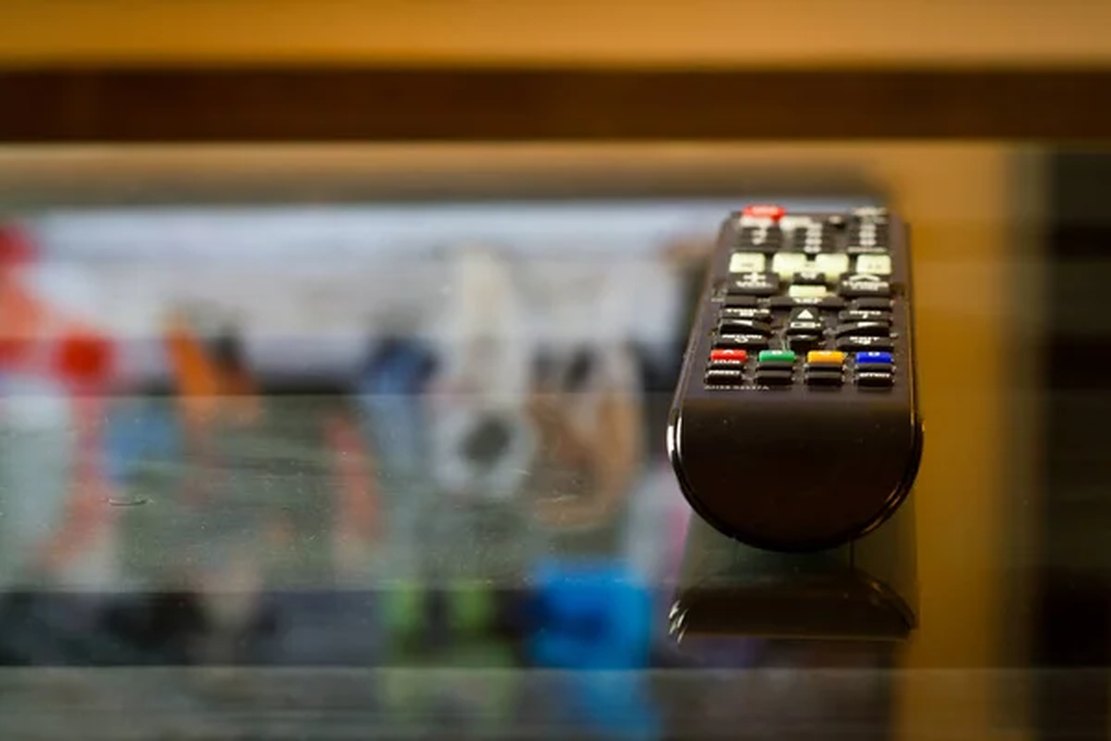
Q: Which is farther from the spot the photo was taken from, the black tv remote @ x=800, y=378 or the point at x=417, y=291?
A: The point at x=417, y=291 is deeper.
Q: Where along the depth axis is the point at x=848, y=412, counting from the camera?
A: Roughly 56.7 centimetres from the viewpoint.
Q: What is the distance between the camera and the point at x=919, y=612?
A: The point at x=919, y=612 sits about 53.4 centimetres away.
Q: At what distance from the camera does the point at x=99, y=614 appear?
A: About 53.8 centimetres from the camera.
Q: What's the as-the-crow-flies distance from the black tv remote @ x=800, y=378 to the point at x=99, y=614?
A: I'd say 16.1 centimetres.
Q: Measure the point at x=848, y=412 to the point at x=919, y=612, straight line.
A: My estimate is 5.2 centimetres.
